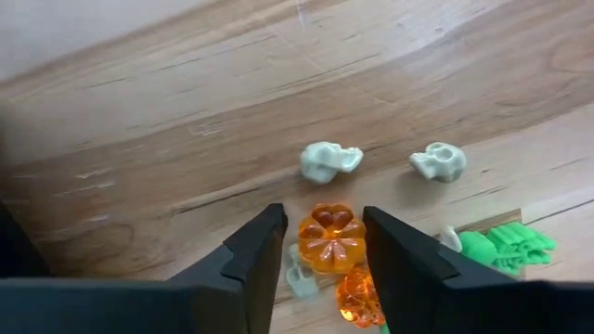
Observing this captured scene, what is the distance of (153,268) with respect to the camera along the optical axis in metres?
0.107

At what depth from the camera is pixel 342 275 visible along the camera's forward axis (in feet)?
0.381

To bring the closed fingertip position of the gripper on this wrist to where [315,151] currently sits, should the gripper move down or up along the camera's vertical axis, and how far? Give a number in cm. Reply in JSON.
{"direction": "up", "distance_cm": 2.4}

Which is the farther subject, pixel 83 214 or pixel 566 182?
pixel 566 182

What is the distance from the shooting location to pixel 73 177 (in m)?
0.093

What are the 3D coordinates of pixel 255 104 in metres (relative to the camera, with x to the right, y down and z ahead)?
(-0.013, -0.020, 0.094)

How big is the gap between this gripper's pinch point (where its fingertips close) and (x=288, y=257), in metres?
0.020

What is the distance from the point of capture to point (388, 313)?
0.278 ft

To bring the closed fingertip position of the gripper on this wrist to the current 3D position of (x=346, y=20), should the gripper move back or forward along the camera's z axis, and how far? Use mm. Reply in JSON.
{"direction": "back", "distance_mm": 20}

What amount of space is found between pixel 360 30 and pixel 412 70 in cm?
2.1

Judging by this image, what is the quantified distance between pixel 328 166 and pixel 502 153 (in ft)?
0.223

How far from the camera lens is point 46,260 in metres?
0.101

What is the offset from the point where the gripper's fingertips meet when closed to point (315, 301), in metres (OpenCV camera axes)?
(-0.004, 0.034, 0.010)

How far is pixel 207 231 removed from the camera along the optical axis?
10.5 cm

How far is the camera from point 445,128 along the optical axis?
0.104 m

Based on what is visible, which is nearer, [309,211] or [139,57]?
[139,57]

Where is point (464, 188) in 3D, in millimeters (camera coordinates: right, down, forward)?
(62, 7, 112)

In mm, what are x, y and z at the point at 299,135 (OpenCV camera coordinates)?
(0, -11, 98)

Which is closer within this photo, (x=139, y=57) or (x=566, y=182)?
(x=139, y=57)

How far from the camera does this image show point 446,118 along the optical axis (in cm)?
10.3

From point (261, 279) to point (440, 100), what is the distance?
8.0 centimetres

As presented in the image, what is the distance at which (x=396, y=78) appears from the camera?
9.6cm

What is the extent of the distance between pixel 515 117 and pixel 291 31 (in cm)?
8.4

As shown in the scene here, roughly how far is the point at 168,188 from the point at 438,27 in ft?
0.329

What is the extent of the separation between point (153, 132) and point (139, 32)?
0.094ft
